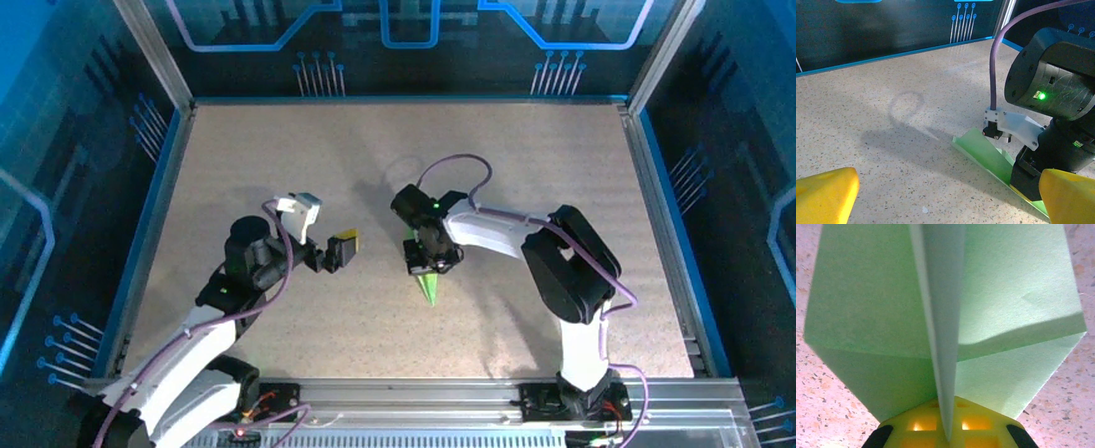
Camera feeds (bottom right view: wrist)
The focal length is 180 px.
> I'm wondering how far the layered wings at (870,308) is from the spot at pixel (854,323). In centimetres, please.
1.0 centimetres
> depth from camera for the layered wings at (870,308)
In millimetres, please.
81 millimetres
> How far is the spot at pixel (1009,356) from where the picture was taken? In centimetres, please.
8.3 centimetres
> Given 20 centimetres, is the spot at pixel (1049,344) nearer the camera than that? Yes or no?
yes
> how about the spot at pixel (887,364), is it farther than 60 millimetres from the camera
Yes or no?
yes
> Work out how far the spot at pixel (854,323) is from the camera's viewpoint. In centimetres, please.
8.3 centimetres
